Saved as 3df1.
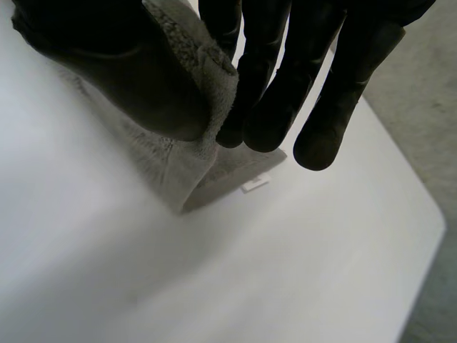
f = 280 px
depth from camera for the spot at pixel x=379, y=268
about 42.8 cm

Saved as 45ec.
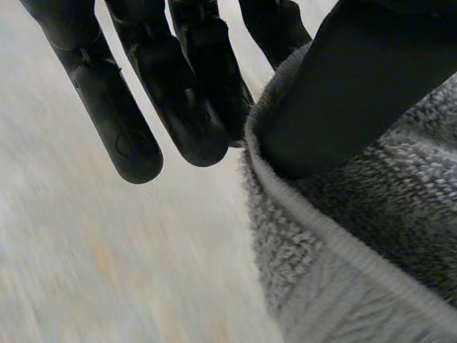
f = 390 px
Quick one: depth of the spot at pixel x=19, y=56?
about 71.5 cm

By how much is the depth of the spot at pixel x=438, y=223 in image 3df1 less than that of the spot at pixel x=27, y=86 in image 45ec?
9.4 cm

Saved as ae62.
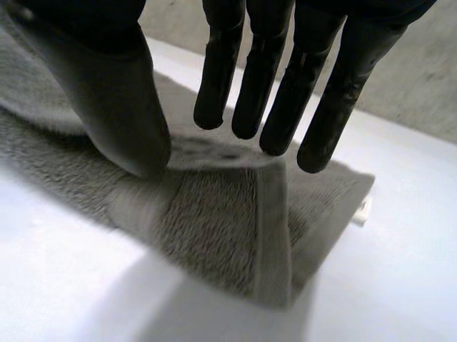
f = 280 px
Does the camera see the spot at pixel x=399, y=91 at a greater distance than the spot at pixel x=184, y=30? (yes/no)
no

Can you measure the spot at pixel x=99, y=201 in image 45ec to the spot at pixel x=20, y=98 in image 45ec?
about 24.5 cm

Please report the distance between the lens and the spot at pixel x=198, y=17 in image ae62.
about 70.6 cm

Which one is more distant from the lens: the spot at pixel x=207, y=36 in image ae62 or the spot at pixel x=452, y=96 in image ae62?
the spot at pixel x=207, y=36 in image ae62

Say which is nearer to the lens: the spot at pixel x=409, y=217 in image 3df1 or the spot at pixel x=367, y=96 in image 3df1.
the spot at pixel x=409, y=217 in image 3df1

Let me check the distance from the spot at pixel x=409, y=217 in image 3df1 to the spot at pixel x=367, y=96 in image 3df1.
about 29.0 cm

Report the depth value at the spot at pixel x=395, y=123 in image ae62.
about 60.1 cm

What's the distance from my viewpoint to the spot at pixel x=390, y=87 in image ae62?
about 58.8 cm

